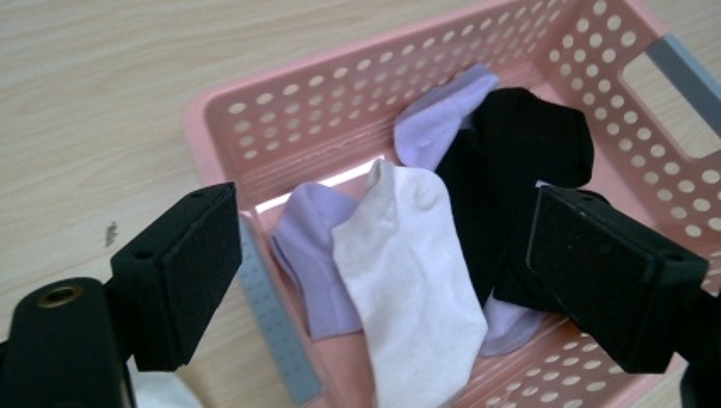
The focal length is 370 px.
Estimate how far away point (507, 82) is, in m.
0.31
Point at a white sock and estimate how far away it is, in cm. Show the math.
Location: (397, 247)
Edge pixels: (352, 300), (464, 266)
Span in the image = sqrt((464 - 352)**2 + (300 - 266)**2) = 117 px
True span ~ 7.4 cm
Depth = focal length * true span / span in the image = 370 * 7.4 / 117 = 23.4 cm
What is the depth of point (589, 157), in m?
0.28
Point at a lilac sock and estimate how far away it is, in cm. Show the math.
Location: (318, 208)
Edge pixels: (312, 183), (319, 338)
Span in the image = sqrt((319 - 312)**2 + (338 - 183)**2) = 155 px
True span ~ 9.5 cm
Depth = focal length * true span / span in the image = 370 * 9.5 / 155 = 22.7 cm
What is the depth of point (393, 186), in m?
0.23
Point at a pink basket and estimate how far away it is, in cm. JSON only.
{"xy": [291, 124], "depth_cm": 22.9}
